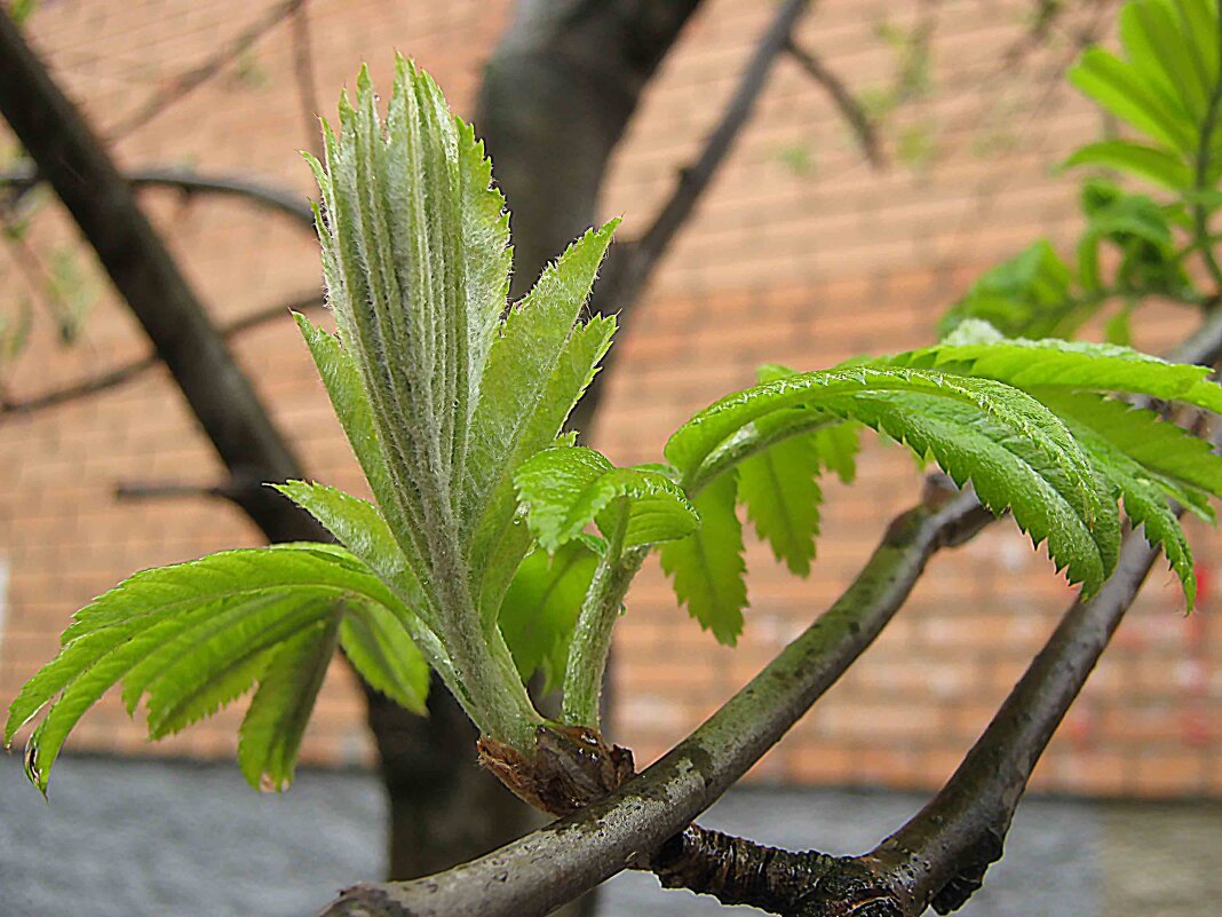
Longest dimension, the blurred branch seen at (842, 103) vs the leaf stem seen at (597, 624): which is greater?
a) the blurred branch
b) the leaf stem
a) the blurred branch
Edge to edge, how wide is the blurred branch seen at (842, 103) (centimetres)?
0.7 centimeters
Need the dark knot on branch seen at (560, 768)'s length. (in centimetres)
1.4 centimeters
The leaf stem seen at (597, 624) width (centimetres)?
0.3 centimeters
whats closer to the camera the blurred branch seen at (842, 103) or the unfurling leaf seen at (595, 498)
a) the blurred branch
b) the unfurling leaf
b) the unfurling leaf
